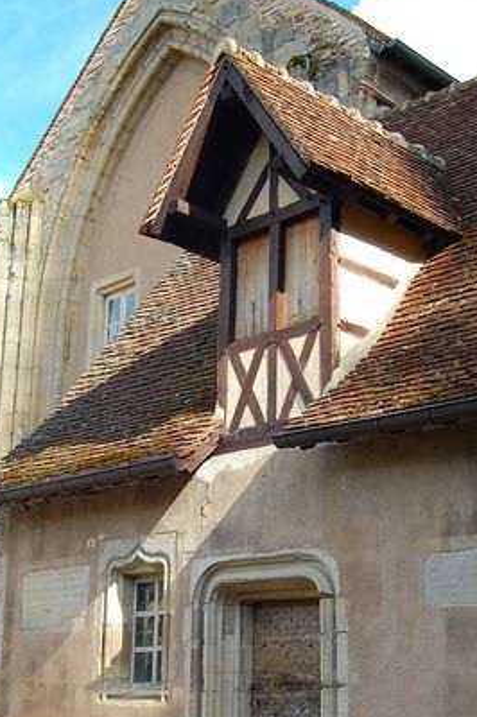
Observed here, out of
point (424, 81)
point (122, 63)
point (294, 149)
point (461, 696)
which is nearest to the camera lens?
point (461, 696)

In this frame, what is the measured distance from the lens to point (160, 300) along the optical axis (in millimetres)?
12440

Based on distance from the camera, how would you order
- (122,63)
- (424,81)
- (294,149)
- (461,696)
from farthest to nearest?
(122,63) > (424,81) > (294,149) > (461,696)

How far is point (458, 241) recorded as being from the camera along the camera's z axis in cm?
917

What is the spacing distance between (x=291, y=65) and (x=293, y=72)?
0.09 m

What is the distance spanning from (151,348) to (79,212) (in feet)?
21.4

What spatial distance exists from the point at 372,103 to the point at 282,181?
12.6ft

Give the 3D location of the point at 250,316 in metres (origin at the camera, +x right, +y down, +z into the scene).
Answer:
(0.09, -0.32, 9.24)

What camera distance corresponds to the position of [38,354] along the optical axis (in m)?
17.1

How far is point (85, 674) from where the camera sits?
9.49 metres

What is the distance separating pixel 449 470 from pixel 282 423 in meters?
1.57

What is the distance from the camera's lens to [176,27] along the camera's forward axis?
1603 cm

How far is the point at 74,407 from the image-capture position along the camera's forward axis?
435 inches

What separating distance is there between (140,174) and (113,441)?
25.2ft

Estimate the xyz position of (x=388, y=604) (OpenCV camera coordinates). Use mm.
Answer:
(951, 1563, 7475)

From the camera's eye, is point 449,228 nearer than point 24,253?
Yes

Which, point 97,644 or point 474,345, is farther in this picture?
point 97,644

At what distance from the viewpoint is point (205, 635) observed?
28.6 feet

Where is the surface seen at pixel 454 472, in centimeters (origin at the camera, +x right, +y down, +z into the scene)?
(133, 70, 732)

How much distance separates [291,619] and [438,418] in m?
2.49

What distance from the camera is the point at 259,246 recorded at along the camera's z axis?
30.8ft

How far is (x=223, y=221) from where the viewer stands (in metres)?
9.55
